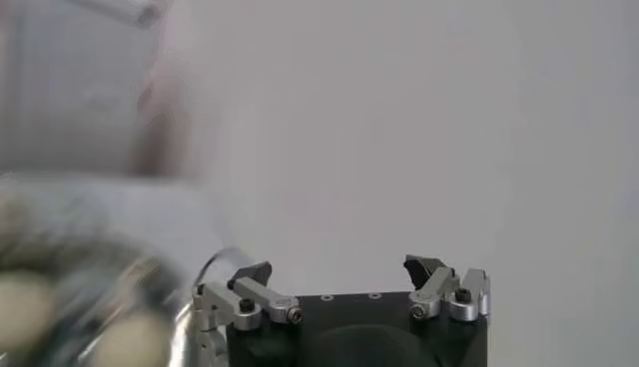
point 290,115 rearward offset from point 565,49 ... 9.5 inches
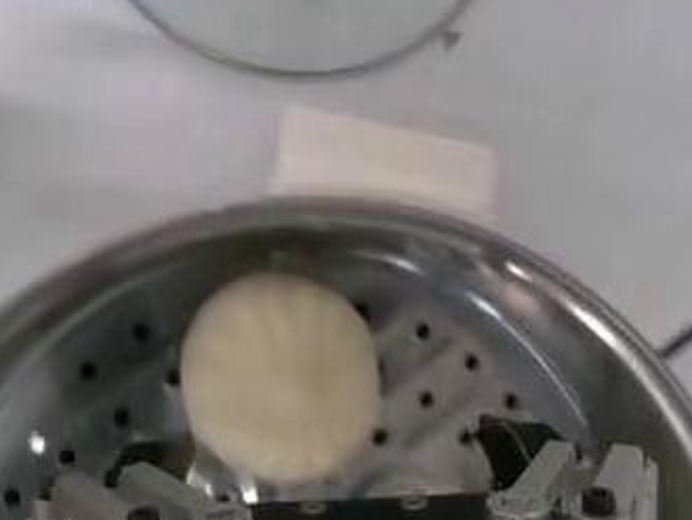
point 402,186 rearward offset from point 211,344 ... 7.7 inches
